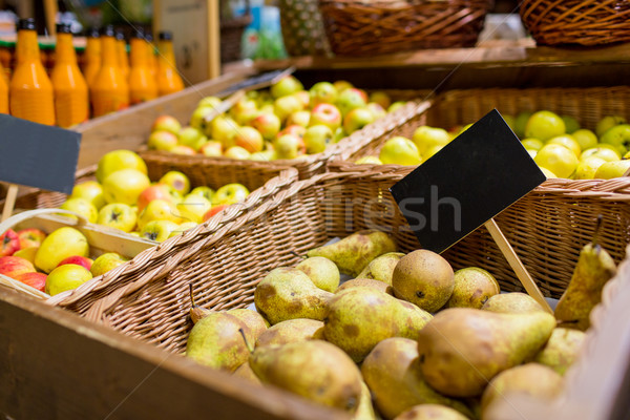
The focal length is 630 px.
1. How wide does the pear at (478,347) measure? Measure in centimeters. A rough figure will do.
7 cm
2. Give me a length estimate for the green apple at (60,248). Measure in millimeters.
75 mm
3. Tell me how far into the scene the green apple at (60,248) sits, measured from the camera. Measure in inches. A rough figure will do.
33 in
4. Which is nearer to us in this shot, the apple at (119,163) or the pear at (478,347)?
the pear
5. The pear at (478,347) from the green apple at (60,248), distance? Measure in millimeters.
559 mm
